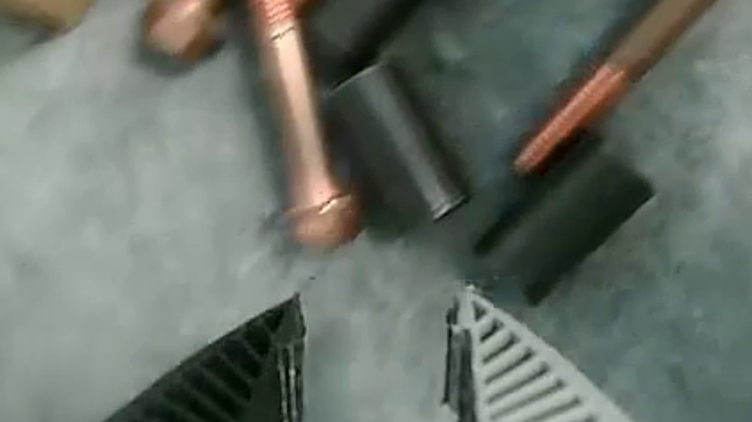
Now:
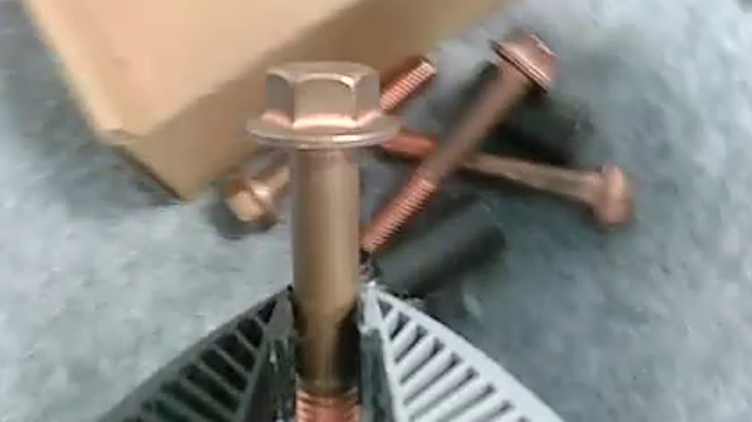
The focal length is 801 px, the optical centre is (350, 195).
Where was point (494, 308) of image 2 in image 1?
[478, 42]
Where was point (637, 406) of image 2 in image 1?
[680, 110]
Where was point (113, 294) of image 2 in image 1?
[31, 159]
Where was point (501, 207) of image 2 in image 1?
out of view
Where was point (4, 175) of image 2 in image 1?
out of view
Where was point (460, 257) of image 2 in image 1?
out of view
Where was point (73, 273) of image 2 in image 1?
out of view
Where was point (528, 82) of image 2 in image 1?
out of view
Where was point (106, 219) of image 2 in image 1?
out of view
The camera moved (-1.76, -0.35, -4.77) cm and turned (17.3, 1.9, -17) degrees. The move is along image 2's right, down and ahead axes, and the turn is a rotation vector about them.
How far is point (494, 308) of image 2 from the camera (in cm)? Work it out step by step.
Match in image 1: (478, 42)
Lens distortion: small
With the camera's turn undone = (478, 42) rotated by (-17.3, -1.9, 17) degrees = (454, 323)
Parallax in x = 454 − 494 = -40 px
Pixels from centre = 454 − 350 = 104 px
Depth = (focal length × move right − pixels from centre × move ahead) / parallax = (801 × (-1.76) − 104 × (-4.77)) / (-40) = (-1409.76 − (-496.08)) / (-40) = -913.68 / (-40) = 22.8 cm
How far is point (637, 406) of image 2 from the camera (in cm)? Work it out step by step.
Match in image 1: (680, 110)
Lens distortion: small
With the camera's turn undone = (680, 110) rotated by (-17.3, -1.9, 17) degrees = (634, 450)
Parallax in y = 450 − 406 = 44 px
Pixels from centre = 450 − 195 = 255 px
Depth = (focal length × move down − pixels from centre × move ahead) / parallax = (801 × (-0.35) − 255 × (-4.77)) / 44 = (-280.35 − (-1216.35)) / 44 = 936 / 44 = 21.3 cm
